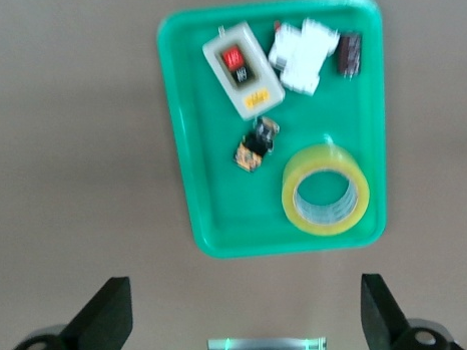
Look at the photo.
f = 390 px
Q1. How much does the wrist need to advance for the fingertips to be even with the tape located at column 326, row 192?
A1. roughly 37.5 centimeters

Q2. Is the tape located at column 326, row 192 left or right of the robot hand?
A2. right

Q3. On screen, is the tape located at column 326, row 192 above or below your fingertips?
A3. above

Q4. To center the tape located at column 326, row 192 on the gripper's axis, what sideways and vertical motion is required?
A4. 8.4 centimeters right and 4.9 centimeters down

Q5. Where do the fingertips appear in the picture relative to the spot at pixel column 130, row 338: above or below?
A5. above

